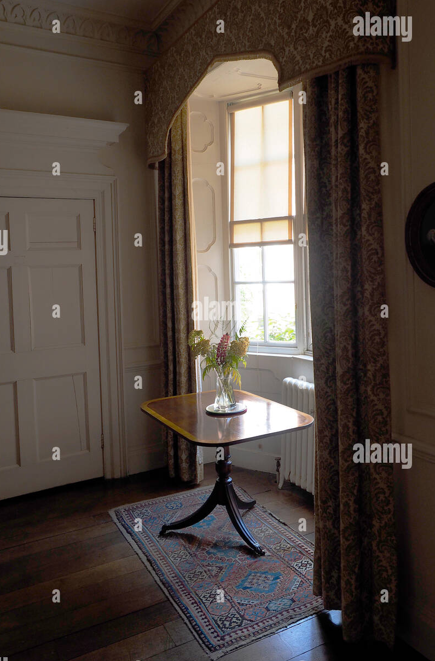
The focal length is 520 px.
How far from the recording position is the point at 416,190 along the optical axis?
2053mm

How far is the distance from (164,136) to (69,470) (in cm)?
263

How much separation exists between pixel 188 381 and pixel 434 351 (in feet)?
7.54

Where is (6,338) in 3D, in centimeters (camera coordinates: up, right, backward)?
(-6, -151, -377)

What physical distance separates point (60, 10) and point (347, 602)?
4048mm

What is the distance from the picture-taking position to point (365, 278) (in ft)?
7.07

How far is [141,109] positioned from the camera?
4.21 metres

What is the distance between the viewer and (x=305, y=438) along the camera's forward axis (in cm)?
363

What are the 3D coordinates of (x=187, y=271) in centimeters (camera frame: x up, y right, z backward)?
(45, -23, -402)

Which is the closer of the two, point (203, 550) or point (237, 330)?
point (203, 550)

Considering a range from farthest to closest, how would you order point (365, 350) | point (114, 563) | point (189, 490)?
point (189, 490) > point (114, 563) > point (365, 350)

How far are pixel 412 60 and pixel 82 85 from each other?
272 cm

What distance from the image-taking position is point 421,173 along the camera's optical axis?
203cm

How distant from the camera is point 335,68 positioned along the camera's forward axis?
84.6 inches

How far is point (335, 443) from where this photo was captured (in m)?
2.32

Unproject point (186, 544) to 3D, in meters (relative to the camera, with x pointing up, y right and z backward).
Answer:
(-1.28, -0.18, -3.13)

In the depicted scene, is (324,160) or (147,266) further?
(147,266)

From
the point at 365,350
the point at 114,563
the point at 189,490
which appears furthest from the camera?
the point at 189,490

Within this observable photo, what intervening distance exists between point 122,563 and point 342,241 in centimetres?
213

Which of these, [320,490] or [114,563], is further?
[114,563]

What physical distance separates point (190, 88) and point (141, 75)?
37.0 inches

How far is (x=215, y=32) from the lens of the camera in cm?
308

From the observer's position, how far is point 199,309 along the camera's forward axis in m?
4.32
